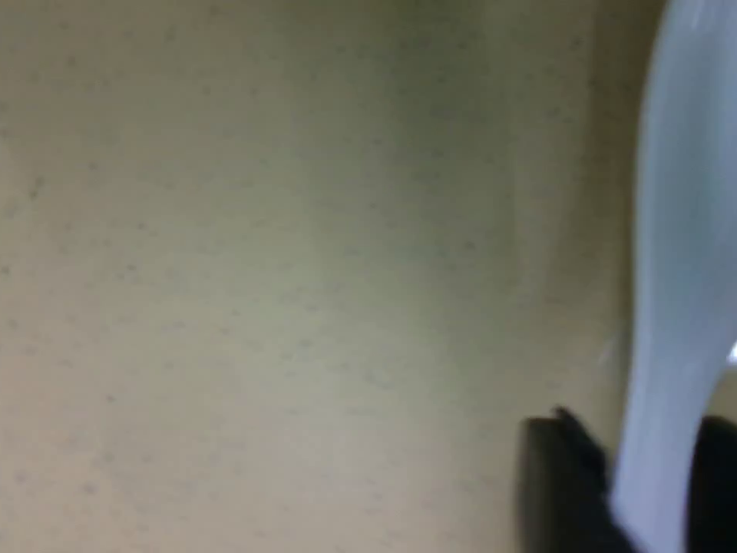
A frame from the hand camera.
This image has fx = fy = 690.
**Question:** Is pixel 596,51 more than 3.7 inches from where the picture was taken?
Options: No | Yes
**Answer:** Yes

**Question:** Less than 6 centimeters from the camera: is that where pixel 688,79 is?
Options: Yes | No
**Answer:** No

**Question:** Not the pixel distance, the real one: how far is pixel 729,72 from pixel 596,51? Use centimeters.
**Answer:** 2.3 centimeters

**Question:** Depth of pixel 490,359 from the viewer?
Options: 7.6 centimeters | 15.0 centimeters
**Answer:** 15.0 centimeters

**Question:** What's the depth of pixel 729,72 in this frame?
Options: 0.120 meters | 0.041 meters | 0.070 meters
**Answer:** 0.120 meters

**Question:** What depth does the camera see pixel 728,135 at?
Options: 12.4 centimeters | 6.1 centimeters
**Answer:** 12.4 centimeters

